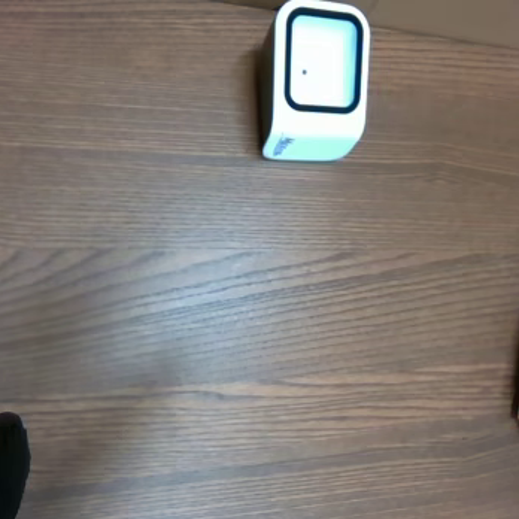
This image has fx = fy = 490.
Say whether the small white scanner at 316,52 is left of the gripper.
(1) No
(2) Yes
(1)
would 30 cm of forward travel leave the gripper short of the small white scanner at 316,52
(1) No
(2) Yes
(2)
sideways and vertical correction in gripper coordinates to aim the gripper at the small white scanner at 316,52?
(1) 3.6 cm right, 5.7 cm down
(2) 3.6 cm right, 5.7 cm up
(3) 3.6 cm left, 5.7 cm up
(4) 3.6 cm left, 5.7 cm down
(2)
